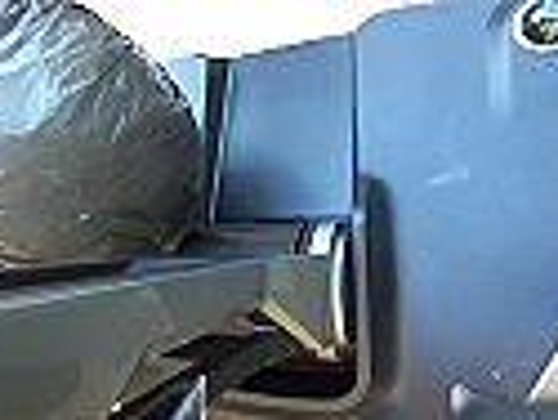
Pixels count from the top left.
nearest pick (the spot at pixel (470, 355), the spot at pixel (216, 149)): The spot at pixel (470, 355)
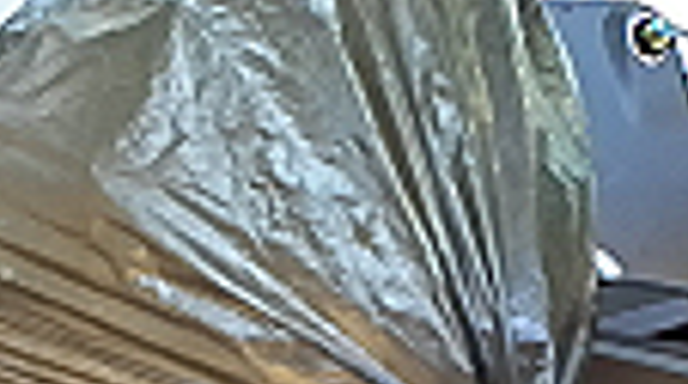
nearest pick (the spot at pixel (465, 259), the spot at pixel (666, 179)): The spot at pixel (465, 259)
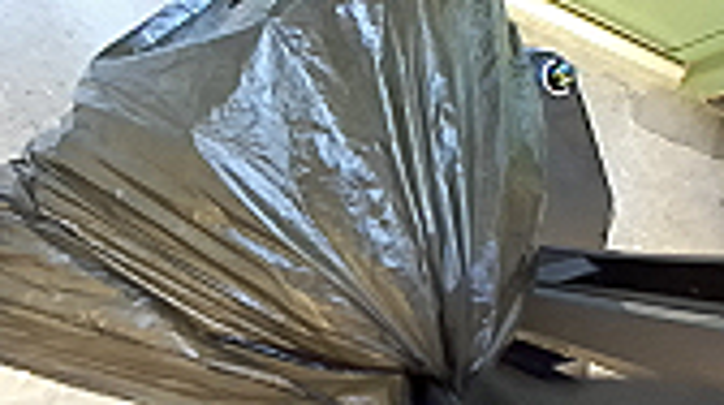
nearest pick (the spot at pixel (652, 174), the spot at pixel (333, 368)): The spot at pixel (333, 368)
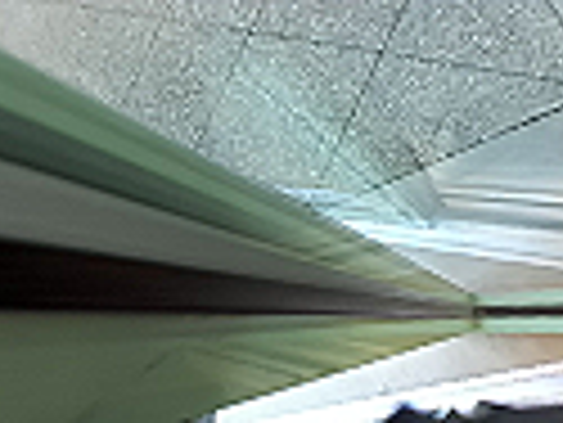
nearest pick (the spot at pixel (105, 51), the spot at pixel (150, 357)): The spot at pixel (150, 357)
